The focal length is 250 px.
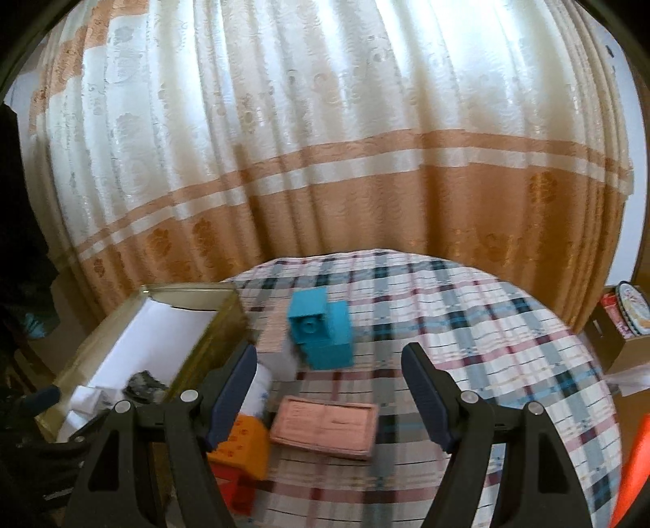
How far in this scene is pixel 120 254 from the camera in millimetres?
560

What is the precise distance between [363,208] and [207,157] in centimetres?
37.7

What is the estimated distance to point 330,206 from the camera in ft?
1.356

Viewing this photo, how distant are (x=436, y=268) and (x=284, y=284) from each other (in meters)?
0.216

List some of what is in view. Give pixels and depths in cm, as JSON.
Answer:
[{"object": "blue block", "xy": [320, 329], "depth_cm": 20.9}, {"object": "flat pink case", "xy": [325, 426], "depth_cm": 15.4}]

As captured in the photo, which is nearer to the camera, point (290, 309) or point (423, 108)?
point (290, 309)

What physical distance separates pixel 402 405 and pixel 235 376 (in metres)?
0.142

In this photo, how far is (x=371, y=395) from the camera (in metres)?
0.187

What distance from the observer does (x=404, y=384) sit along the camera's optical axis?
189 mm

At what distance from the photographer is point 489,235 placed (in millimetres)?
463

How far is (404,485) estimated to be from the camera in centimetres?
11.5

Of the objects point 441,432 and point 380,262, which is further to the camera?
point 380,262

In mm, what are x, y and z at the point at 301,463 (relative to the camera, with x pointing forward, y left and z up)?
(144, 19, -133)

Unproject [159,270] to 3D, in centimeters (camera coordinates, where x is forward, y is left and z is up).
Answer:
(56.9, 45.9, 2.4)

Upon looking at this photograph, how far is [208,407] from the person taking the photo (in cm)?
6.7

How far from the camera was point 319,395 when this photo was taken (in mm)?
197

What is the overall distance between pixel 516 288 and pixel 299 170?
1.235ft

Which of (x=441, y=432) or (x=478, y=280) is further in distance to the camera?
(x=478, y=280)
